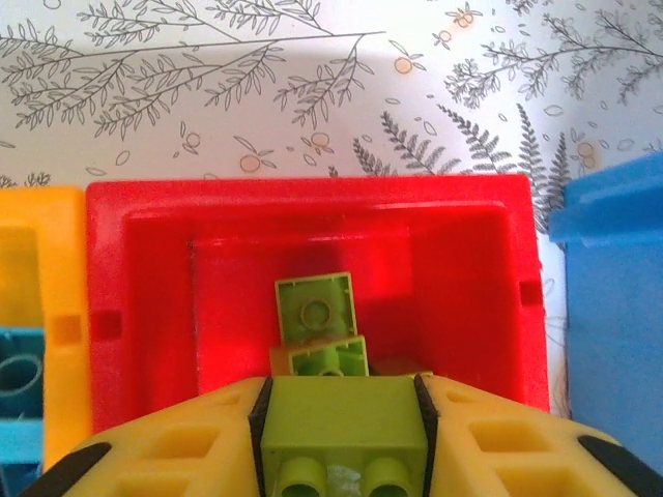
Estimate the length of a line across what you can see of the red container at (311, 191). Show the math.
Physical size ≈ 12.0 cm
Edges: (89, 307), (541, 285)
Size in pixels = √((541 − 89)² + (307 − 285)²) = 453 px
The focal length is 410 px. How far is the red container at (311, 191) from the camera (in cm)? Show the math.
Depth = focal length × physical size ÷ size in pixels = 410 × 12.0 ÷ 453 = 10.9 cm
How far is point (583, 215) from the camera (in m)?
0.17
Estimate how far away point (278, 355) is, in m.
0.15
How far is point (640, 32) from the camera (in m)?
0.22
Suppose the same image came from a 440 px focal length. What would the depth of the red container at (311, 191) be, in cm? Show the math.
Depth = focal length × physical size ÷ size in pixels = 440 × 12.0 ÷ 453 = 11.7 cm
